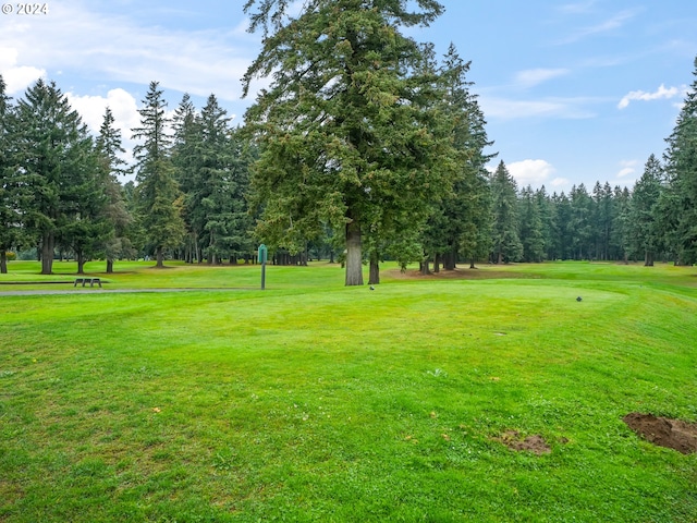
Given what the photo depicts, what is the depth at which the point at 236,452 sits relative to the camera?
4.41 metres

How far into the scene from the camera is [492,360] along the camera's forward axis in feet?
24.7

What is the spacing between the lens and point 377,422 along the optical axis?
5.11m

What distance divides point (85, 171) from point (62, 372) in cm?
4187

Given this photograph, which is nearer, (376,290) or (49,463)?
(49,463)

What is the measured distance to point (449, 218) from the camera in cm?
4125

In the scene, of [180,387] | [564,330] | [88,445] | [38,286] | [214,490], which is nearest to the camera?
[214,490]

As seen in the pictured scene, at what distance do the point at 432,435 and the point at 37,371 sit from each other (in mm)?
6170

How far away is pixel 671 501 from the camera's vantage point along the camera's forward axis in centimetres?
404

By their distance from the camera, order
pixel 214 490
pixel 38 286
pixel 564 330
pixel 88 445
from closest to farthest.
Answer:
pixel 214 490, pixel 88 445, pixel 564 330, pixel 38 286

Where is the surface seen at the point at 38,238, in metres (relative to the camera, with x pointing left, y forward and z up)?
(27.12, 39.06, 2.05)

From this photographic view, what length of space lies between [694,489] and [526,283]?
59.7 feet

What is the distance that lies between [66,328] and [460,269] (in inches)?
1705

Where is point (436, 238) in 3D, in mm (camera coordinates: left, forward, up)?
(-8110, 41281, 2166)

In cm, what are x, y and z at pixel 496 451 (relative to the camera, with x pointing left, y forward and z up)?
(-154, 467, -199)

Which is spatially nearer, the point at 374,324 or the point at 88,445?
the point at 88,445

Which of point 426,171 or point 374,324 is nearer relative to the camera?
point 374,324

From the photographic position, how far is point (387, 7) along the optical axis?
22.0m

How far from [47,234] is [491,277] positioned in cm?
4063

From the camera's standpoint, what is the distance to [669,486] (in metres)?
4.27

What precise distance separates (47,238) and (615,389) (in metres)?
46.0

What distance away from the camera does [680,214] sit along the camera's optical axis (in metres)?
39.4

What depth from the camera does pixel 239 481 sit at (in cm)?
396
